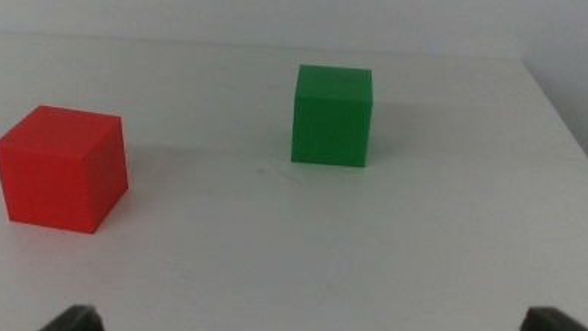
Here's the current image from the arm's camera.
### Find the distance between the green cube at pixel (x=332, y=115) and the red cube at pixel (x=63, y=167).
[1] 17.1 centimeters [2] 35.8 centimeters
[1] 17.1 centimeters

### Along the viewing direction, how far away is point (x=126, y=21)?
[1] 62.9 centimeters [2] 29.1 centimeters
[1] 62.9 centimeters

### Compute the depth of the red cube at pixel (x=63, y=167) in camera coordinates.
[1] 22.9 centimeters [2] 57.7 centimeters [3] 14.4 centimeters [4] 36.4 centimeters
[4] 36.4 centimeters

### What's the distance from my viewpoint to the green cube at pixel (x=332, y=115)?
[1] 43.9 centimeters [2] 20.0 centimeters
[1] 43.9 centimeters

### Distance of point (x=47, y=306) from camera < 10 centimeters?
[1] No [2] Yes
[1] No

### Is point (x=555, y=123) located more distant from the camera compared to point (x=141, y=12)?
[1] No [2] Yes
[1] No

### quick q: point (x=288, y=148) farther from cam than point (x=208, y=288)?
[1] Yes [2] No
[1] Yes

